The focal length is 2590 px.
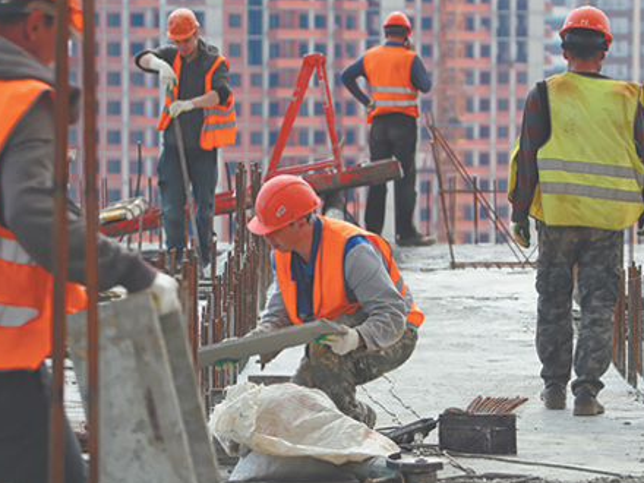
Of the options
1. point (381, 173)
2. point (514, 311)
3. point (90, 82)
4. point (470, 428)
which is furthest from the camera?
point (381, 173)

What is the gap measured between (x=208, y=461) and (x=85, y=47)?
3.26 ft

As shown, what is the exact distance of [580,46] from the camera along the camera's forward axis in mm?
11084

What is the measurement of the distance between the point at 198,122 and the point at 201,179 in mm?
379

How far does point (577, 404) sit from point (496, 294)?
8.13 meters

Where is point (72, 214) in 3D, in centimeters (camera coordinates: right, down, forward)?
(-46, -5, 477)

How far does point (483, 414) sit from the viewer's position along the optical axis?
9637 mm

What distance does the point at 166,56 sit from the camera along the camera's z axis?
16.7m

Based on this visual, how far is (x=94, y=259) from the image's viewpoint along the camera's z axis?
3998 millimetres

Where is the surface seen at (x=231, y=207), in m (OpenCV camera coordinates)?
(-0.76, -0.29, 21.84)

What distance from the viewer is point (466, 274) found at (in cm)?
2154

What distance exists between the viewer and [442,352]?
14.7 metres

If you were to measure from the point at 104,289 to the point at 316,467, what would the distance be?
4.16m

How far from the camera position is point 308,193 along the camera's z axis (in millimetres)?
9577

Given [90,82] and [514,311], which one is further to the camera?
[514,311]

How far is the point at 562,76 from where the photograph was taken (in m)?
11.3

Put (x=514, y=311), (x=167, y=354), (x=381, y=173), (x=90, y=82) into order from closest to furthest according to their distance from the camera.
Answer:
1. (x=90, y=82)
2. (x=167, y=354)
3. (x=514, y=311)
4. (x=381, y=173)

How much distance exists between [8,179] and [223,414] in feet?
15.6

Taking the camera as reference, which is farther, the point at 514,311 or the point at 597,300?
the point at 514,311

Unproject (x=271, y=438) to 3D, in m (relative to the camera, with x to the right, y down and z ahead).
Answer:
(-0.17, 0.66, 8.70)

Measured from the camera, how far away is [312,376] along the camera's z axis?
388 inches

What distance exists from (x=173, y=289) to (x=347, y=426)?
4.39m

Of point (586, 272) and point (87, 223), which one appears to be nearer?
point (87, 223)
